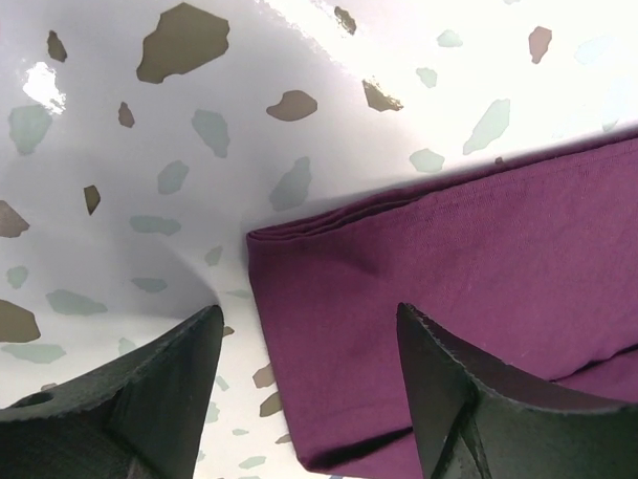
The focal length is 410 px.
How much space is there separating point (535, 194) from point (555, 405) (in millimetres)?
112

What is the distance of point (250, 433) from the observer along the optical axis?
7.91 inches

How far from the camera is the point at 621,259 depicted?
0.199 m

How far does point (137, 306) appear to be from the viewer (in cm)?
14.0

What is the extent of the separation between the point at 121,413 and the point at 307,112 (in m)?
0.087

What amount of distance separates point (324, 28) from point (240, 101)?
0.029 m

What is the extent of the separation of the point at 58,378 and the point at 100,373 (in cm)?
8.0

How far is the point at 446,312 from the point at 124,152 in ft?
0.469

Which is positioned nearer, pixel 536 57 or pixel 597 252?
pixel 536 57

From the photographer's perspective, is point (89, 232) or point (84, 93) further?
point (89, 232)

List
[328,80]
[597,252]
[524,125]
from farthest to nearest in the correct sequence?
[597,252] → [524,125] → [328,80]

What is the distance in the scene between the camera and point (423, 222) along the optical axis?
14.7 cm

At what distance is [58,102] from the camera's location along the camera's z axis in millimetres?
100

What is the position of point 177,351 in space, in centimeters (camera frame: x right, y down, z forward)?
(-3.6, 2.8, 10.3)

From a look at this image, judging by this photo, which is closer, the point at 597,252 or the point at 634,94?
the point at 634,94

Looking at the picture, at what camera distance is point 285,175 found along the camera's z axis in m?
0.127

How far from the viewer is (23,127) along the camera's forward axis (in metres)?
0.101

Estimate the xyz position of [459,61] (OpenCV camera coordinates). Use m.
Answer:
(0.042, -0.054, 0.121)

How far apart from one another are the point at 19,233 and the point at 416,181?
12.2 cm

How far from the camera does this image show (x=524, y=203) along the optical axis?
0.508 ft

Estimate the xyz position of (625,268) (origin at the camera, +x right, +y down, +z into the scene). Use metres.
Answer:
(0.160, 0.015, 0.206)

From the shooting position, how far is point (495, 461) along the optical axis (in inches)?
2.57

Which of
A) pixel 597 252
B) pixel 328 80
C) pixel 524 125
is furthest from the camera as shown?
pixel 597 252
